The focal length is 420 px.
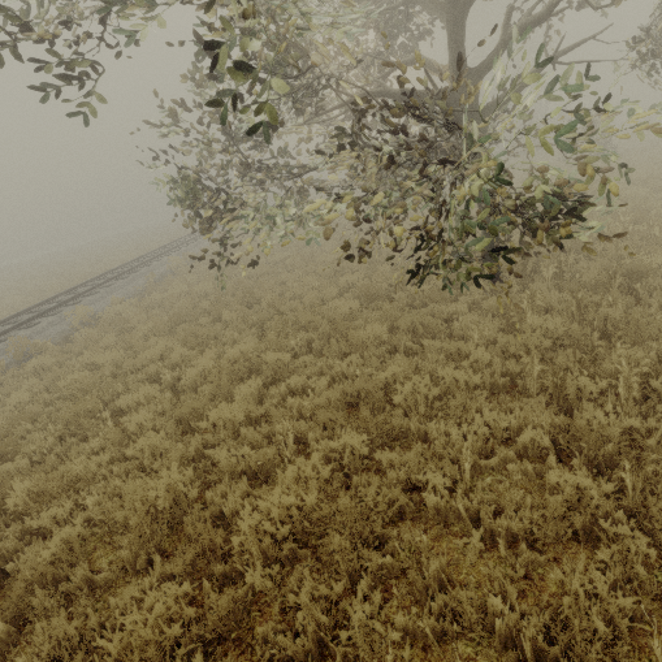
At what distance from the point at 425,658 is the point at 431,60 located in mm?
10465

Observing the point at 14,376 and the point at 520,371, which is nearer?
the point at 520,371

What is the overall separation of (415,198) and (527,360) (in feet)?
8.69

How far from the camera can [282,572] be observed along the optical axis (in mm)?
4320

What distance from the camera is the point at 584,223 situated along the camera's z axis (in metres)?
5.72

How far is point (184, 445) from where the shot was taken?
6468 millimetres

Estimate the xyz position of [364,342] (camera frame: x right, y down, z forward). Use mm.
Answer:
(646, 211, 7647)

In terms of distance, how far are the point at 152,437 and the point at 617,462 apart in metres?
5.96

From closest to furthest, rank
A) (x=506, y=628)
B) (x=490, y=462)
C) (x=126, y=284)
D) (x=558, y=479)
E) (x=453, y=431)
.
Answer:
(x=506, y=628), (x=558, y=479), (x=490, y=462), (x=453, y=431), (x=126, y=284)

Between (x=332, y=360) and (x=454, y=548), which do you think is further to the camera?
(x=332, y=360)

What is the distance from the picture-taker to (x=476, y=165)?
4671 mm

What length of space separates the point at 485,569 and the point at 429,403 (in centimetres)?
253

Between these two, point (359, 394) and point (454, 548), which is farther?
point (359, 394)

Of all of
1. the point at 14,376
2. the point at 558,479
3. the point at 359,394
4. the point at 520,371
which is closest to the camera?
the point at 558,479

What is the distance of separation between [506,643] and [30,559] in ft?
16.0

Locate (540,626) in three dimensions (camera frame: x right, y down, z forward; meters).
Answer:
(1.52, 2.12, 2.97)

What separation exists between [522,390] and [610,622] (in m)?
3.23

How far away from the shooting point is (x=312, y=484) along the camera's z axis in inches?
177

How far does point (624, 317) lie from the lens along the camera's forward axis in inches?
260

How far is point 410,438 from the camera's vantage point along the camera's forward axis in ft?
18.2

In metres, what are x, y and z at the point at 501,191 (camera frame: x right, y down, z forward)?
(1.80, -1.46, 4.23)

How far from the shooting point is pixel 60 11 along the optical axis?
5.00 meters

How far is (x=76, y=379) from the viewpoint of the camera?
8.75 meters
